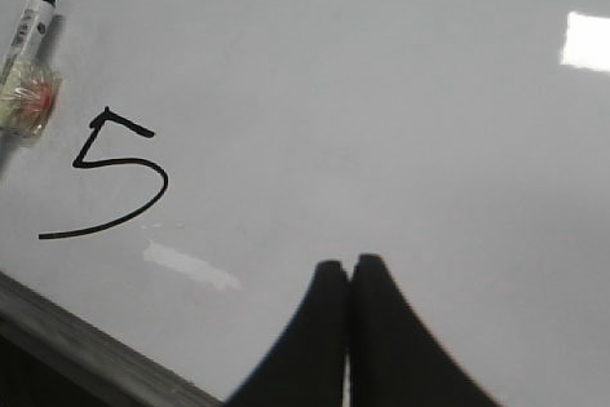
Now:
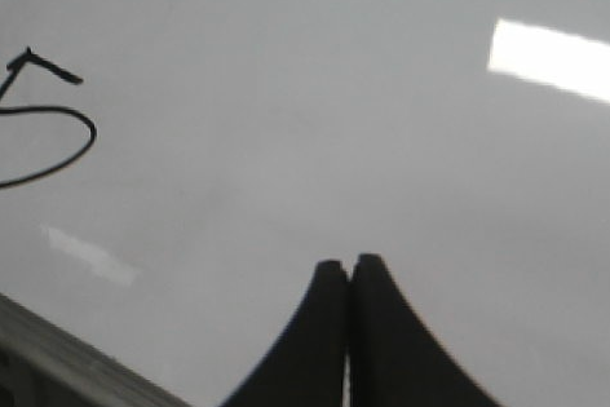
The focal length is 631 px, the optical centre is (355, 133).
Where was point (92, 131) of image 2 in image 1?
[164, 178]
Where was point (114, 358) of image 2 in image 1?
[192, 382]
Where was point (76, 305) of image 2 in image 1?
[158, 335]
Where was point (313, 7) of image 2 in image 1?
[350, 53]
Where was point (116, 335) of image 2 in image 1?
[193, 361]
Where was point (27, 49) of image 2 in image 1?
[106, 109]
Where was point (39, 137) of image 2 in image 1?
[119, 186]
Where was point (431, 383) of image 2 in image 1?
on the gripper
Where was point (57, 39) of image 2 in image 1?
[130, 97]
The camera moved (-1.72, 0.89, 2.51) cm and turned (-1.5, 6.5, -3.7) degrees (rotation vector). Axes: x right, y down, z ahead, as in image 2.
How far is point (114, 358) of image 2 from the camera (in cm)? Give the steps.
Match in image 1: (192, 382)
Lens distortion: small
Without the rotation = (192, 382) rotated by (1.5, -6.5, 3.7) degrees = (99, 359)
Disparity in x = 99 - 114 = -15 px
Pixels from centre = 99 - 355 = -256 px
Depth = (focal length * move right - pixels from centre * move ahead) / disparity = (631 * (-1.72) - (-256) * 2.51) / (-15) = (-1085.32 - (-642.56)) / (-15) = -442.76 / (-15) = 29.5 cm
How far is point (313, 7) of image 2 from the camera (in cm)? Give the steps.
Match in image 1: (350, 53)
Lens distortion: small
Without the rotation = (350, 53) rotated by (1.5, -6.5, 3.7) degrees = (284, 33)
Disparity in x = 284 - 313 = -29 px
Pixels from centre = 284 - 355 = -71 px
Depth = (focal length * move right - pixels from centre * move ahead) / disparity = (631 * (-1.72) - (-71) * 2.51) / (-29) = (-1085.32 - (-178.21)) / (-29) = -907.11 / (-29) = 31.3 cm
